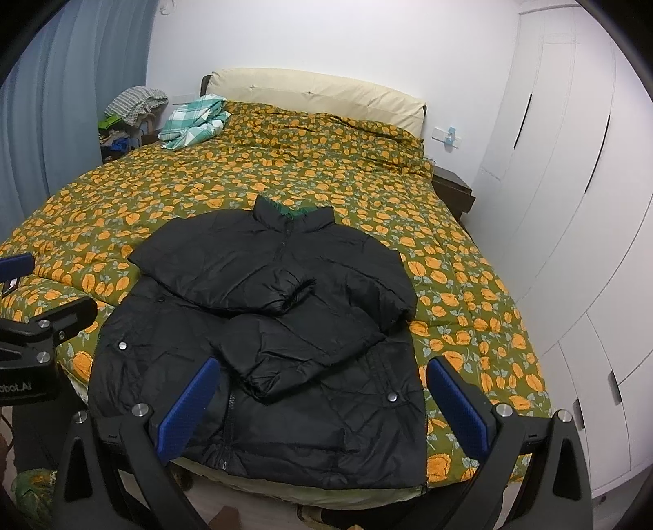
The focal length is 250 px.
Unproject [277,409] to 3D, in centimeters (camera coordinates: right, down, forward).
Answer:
(-4.9, 13.8, 24.0)

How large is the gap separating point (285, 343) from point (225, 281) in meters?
0.173

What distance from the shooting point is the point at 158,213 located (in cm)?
59.8

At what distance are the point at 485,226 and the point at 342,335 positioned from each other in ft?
6.233

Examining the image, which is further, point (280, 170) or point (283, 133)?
point (283, 133)

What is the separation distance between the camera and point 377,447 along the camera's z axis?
8.73 inches

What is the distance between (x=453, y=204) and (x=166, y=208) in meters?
1.662

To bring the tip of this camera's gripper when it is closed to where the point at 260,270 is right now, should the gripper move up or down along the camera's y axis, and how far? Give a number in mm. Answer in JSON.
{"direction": "up", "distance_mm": 54}

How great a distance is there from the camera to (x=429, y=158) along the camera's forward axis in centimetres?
175.3

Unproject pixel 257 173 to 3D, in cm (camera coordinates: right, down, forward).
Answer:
(-27.1, -44.5, 94.2)

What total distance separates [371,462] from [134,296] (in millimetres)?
441

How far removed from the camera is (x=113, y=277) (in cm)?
39.0

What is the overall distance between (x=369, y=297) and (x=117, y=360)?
1.318ft

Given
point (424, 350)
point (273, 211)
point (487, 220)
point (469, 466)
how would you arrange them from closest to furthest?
point (469, 466)
point (424, 350)
point (273, 211)
point (487, 220)

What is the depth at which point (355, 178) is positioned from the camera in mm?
1068

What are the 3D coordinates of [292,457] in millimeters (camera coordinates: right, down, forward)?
(-32, 180, 209)

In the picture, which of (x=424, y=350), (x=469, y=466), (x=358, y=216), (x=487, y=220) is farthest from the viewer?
(x=487, y=220)

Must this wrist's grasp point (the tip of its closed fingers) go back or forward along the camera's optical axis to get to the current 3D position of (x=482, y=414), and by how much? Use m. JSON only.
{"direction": "back", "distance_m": 0.062}

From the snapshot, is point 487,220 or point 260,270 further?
point 487,220

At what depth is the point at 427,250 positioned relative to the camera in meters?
0.672

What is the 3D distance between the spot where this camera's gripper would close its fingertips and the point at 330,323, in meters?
0.219

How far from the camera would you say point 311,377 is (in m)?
0.263

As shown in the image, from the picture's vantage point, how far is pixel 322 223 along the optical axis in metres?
0.610

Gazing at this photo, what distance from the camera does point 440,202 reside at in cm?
104.6

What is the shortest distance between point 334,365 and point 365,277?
0.594ft

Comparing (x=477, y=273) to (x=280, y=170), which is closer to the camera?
(x=477, y=273)

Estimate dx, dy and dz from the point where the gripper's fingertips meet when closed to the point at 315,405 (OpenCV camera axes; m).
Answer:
(-0.010, 0.102, 0.125)
